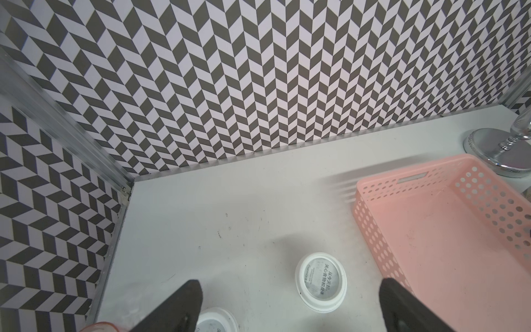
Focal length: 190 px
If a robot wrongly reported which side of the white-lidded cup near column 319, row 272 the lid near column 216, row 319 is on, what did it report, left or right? right
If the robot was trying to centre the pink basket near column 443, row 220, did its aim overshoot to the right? no
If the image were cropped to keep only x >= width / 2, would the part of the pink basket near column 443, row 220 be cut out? no
